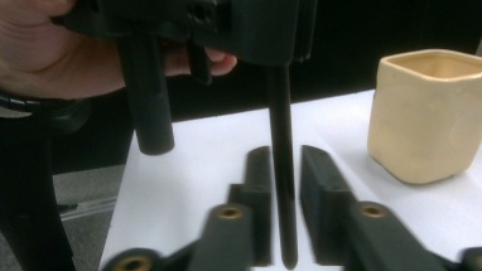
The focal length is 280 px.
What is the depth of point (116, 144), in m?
1.20
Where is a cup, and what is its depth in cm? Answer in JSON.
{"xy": [440, 85], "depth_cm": 21.3}
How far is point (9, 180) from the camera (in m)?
0.29
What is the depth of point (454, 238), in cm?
21.8
